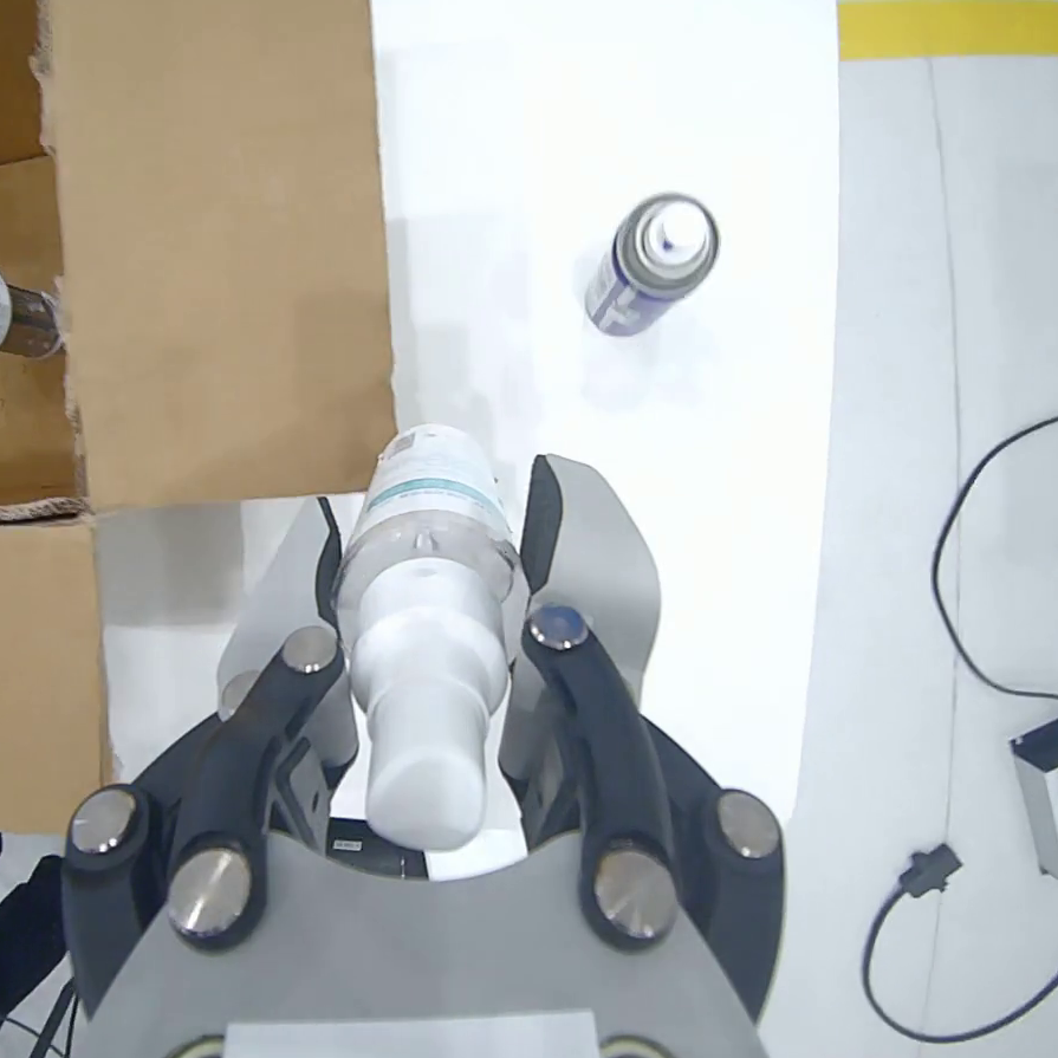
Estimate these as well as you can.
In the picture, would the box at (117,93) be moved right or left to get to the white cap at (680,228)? right
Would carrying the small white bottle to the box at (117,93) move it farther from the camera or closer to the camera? farther
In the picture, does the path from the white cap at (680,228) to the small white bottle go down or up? down
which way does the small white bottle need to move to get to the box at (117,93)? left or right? left
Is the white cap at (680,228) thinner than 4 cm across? Yes.
